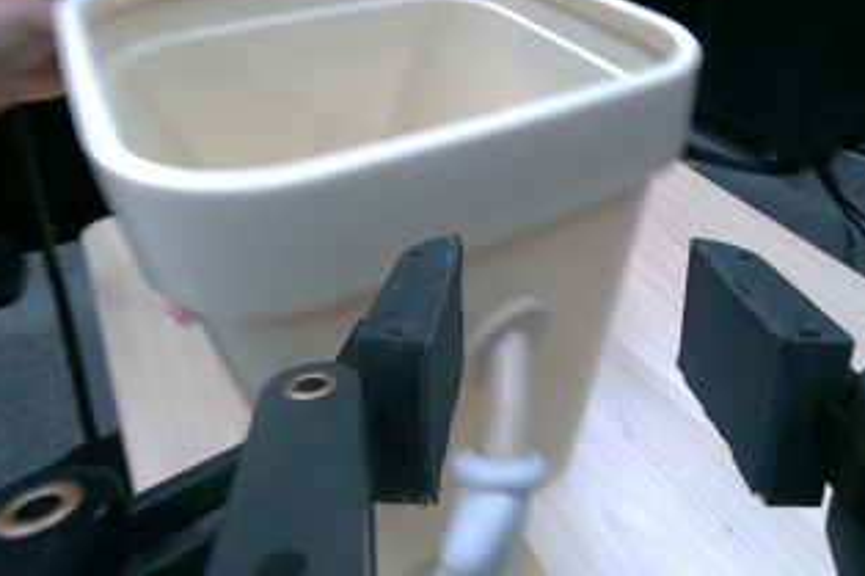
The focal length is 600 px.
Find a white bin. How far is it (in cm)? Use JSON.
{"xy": [345, 100], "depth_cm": 28.8}
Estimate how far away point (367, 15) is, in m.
0.271
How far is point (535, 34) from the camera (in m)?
0.245
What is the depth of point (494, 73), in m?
0.273
